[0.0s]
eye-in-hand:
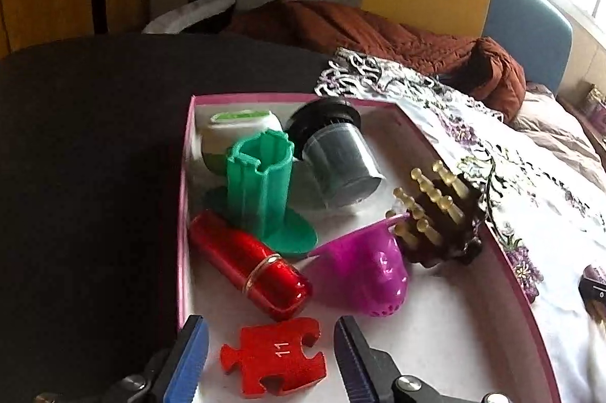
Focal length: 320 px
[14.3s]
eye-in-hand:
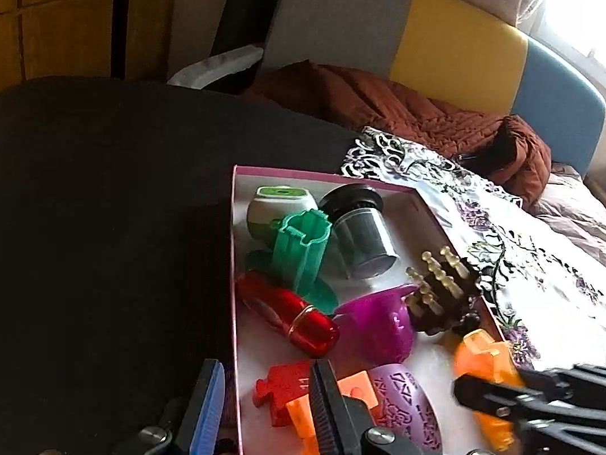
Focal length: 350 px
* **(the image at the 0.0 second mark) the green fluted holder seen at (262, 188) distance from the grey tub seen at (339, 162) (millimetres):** 59
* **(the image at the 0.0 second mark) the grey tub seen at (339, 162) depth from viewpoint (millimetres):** 181
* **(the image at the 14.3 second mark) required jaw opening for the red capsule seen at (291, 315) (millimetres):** 24
